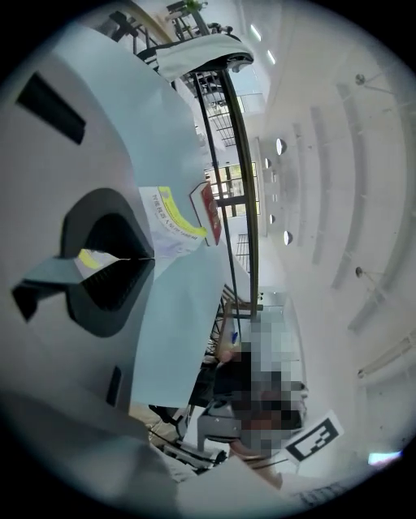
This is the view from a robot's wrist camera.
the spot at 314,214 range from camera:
149.6 in
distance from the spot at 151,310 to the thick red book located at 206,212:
17.6 in
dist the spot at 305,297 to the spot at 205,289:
169.9 in
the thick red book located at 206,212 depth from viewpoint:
21.0 in
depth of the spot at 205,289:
23.5 in
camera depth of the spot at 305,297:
132.1 in
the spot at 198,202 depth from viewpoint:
19.7 in
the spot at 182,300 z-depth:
15.8 in
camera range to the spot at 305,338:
93.1 in
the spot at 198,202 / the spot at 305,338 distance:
153.2 in
